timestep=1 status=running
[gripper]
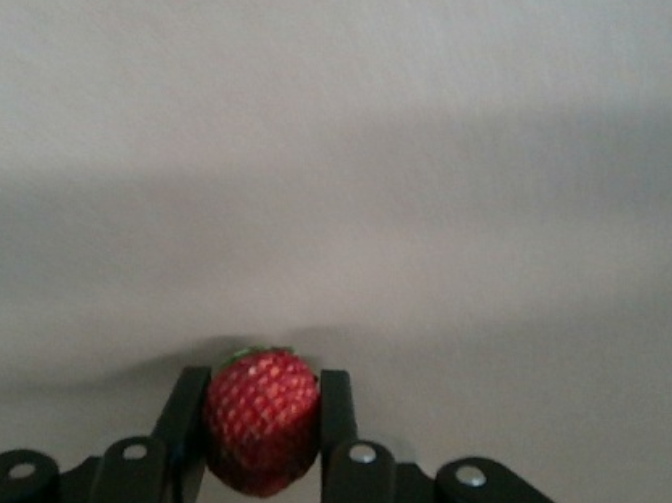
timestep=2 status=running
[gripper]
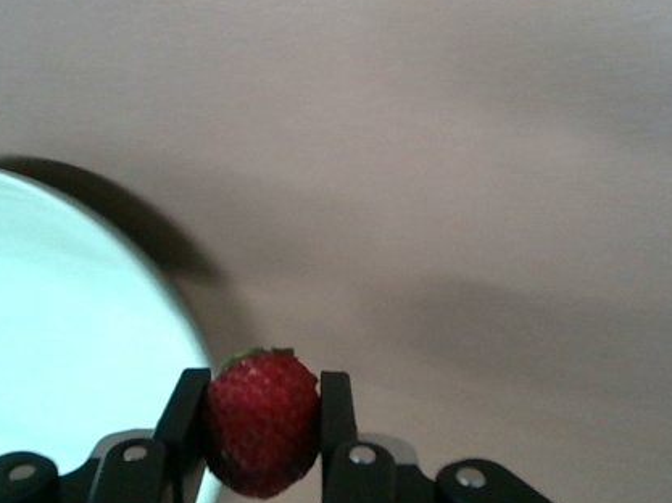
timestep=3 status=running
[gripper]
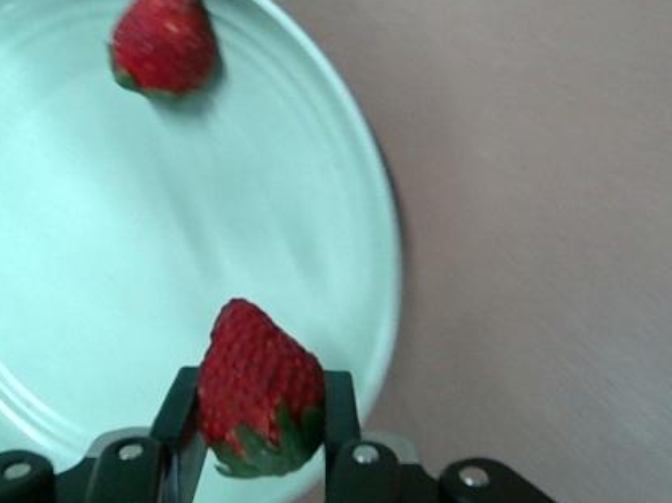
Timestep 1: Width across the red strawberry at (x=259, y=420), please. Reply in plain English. From the image, the width of the red strawberry at (x=259, y=420) is estimated at 2.6 cm.
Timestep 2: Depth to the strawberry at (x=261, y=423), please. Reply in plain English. The camera sees the strawberry at (x=261, y=423) at a depth of 13.1 cm.
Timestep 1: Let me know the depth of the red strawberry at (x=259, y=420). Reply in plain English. The camera is separated from the red strawberry at (x=259, y=420) by 13.2 cm.
